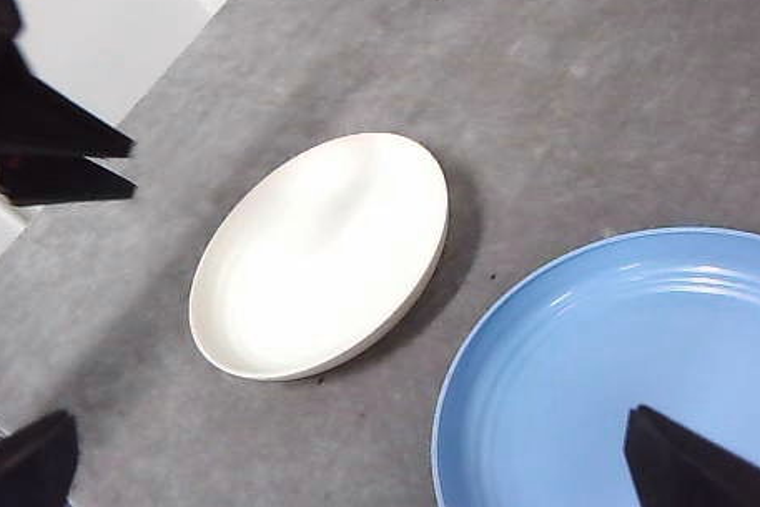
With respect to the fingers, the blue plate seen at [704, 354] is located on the right.
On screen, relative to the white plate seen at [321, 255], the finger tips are lower.
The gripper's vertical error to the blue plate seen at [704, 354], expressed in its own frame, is 0.094 meters down.
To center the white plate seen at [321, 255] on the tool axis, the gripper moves 0.020 meters to the left and 0.118 meters down.
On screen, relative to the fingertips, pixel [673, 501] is lower.
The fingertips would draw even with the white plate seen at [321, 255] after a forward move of 0.379 meters.
